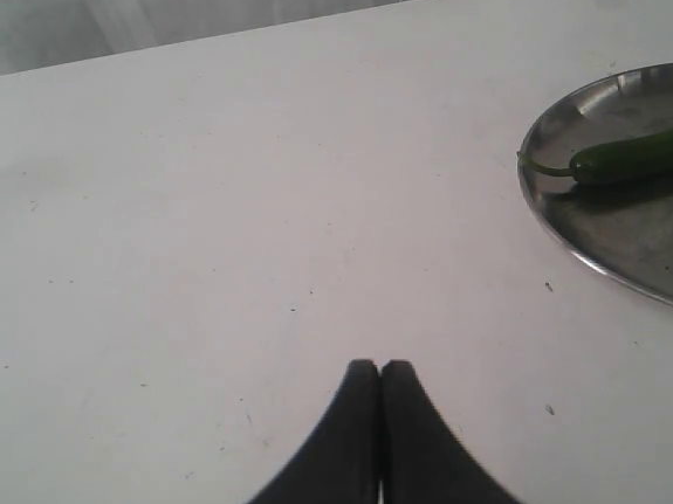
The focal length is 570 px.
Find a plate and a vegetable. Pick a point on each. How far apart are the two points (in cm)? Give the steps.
Plate: pixel (667, 246), depth: about 30.8 cm
Vegetable: pixel (656, 151), depth: about 34.4 cm
Gap in the image plane: about 5.7 cm
Depth gap = 34.4 - 30.8 = 3.6 cm
Distance = sqrt(gap in the image plane^2 + depth gap^2) = sqrt(5.7^2 + 3.6^2) = 6.7 cm
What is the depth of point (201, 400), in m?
0.279
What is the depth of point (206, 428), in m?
0.267
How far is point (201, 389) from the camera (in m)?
0.284
